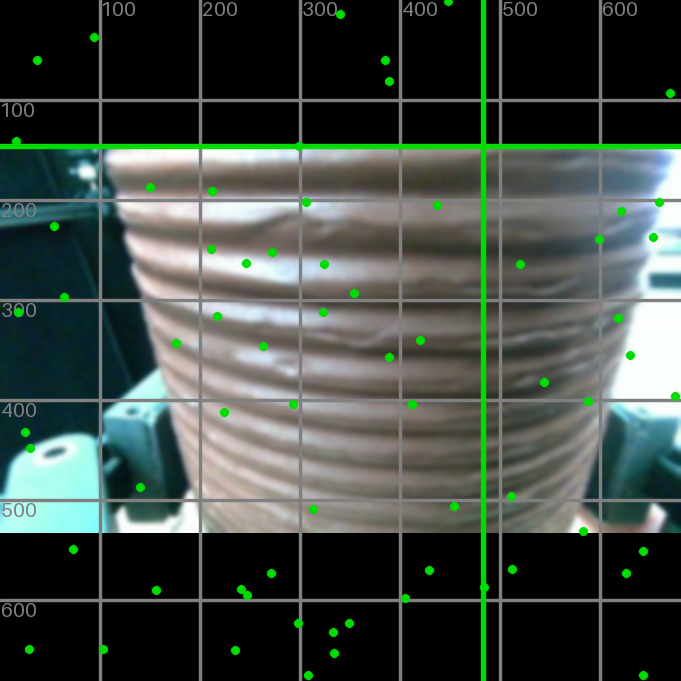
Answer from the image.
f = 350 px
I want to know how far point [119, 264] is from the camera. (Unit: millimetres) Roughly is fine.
1200 mm

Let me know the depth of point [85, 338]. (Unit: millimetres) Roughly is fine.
1115 mm

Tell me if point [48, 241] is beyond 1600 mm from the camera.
no

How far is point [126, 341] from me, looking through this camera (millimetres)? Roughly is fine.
1244 mm

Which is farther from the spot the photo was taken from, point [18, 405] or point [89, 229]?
point [89, 229]

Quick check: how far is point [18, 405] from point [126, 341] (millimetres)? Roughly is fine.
361 mm

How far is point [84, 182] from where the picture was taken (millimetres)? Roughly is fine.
1073 mm

